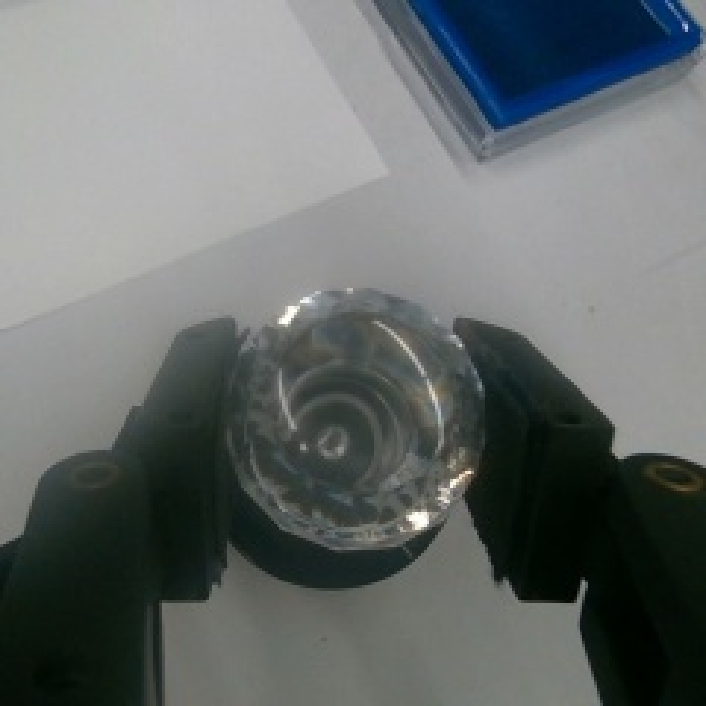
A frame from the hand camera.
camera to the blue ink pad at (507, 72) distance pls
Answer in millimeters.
The depth is 198 millimeters.
